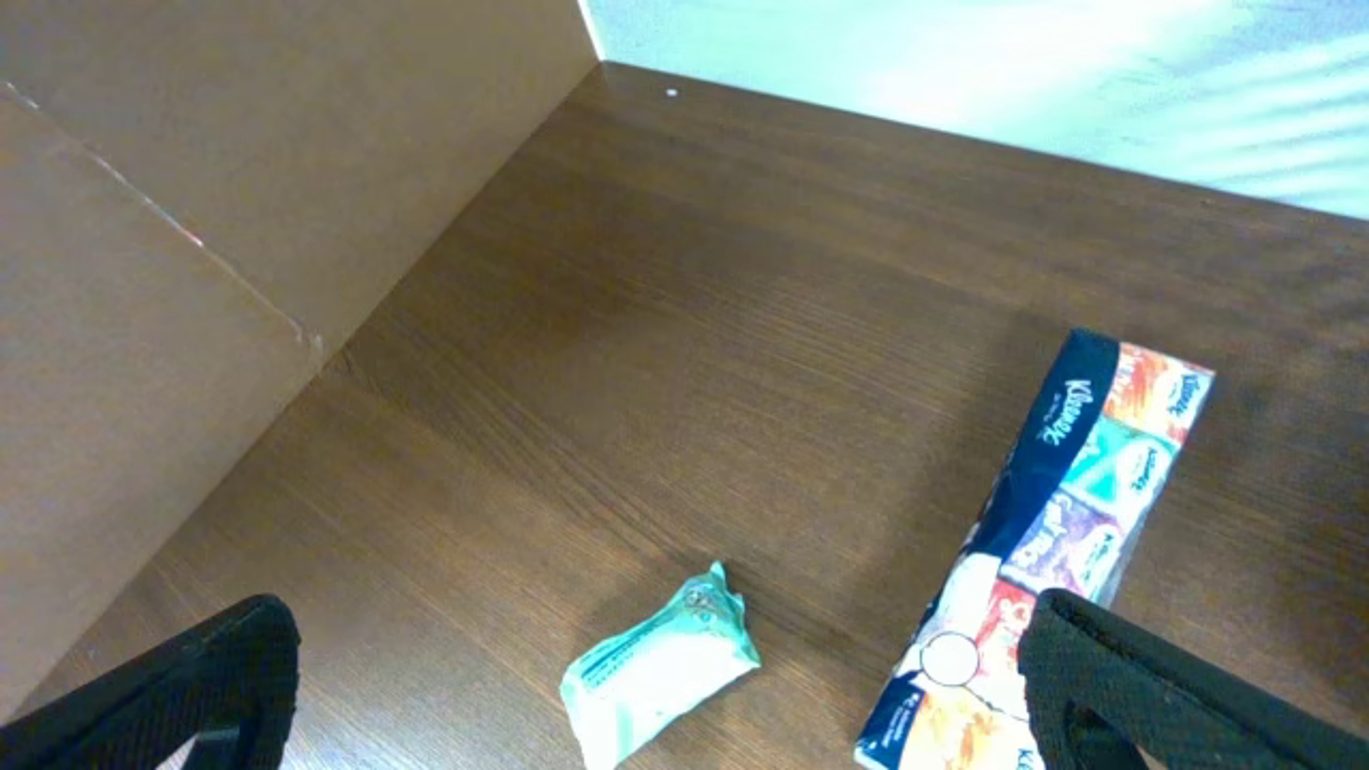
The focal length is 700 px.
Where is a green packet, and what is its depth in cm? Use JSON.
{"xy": [653, 670], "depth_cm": 37.2}
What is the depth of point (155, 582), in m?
0.533
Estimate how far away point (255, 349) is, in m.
0.548
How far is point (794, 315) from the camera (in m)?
0.517
